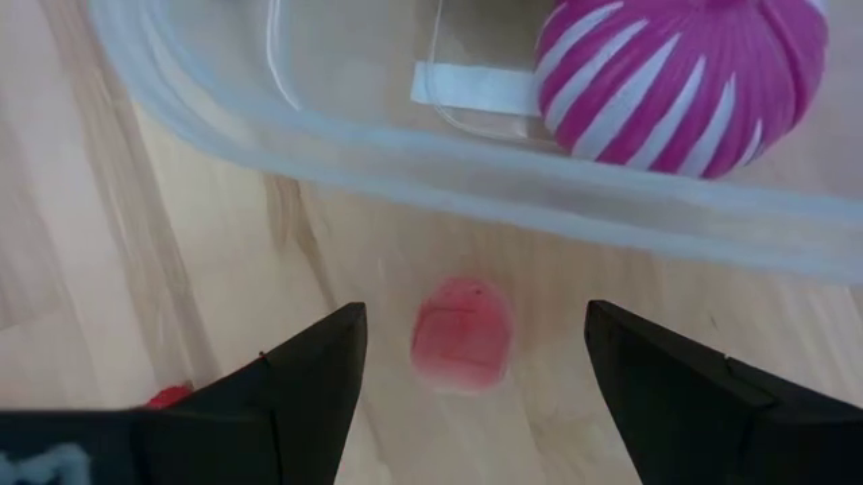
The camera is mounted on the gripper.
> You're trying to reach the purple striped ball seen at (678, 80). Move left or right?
right
